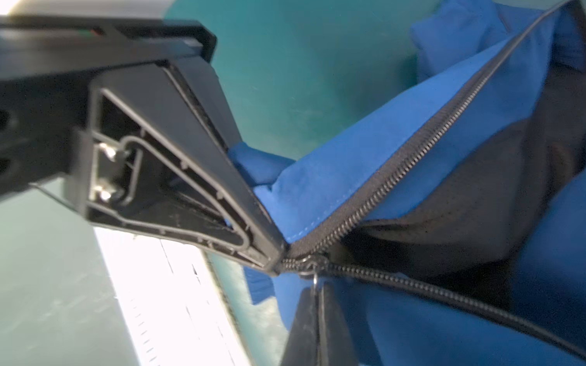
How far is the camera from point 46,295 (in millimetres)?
441

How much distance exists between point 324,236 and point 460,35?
295mm

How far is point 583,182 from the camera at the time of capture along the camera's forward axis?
0.697 ft

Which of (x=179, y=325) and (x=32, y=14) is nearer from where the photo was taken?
(x=32, y=14)

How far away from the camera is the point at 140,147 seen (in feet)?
0.31

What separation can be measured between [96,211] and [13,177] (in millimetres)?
28

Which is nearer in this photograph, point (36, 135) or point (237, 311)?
point (36, 135)

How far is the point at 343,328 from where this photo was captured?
7.5 centimetres

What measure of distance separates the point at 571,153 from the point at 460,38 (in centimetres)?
15.2

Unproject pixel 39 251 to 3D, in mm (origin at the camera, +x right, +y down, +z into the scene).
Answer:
(-389, 94, 451)

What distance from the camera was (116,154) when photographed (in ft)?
0.31

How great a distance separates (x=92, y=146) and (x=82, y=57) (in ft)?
0.09

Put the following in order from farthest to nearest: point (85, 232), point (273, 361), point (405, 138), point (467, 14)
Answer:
point (85, 232), point (273, 361), point (467, 14), point (405, 138)

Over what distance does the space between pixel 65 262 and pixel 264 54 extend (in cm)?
42.1

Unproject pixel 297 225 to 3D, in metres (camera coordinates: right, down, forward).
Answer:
(0.002, 0.014, 0.100)

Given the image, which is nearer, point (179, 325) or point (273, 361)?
point (273, 361)

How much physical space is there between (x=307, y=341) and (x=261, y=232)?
3.7 centimetres

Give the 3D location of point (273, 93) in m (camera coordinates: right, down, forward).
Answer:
(-0.027, -0.126, 0.378)

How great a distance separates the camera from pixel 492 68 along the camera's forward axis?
11.9 centimetres

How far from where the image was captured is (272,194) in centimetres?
10.1

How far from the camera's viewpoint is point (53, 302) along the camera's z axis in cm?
43.7

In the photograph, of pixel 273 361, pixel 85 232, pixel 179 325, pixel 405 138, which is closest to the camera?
pixel 405 138

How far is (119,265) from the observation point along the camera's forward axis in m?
0.42
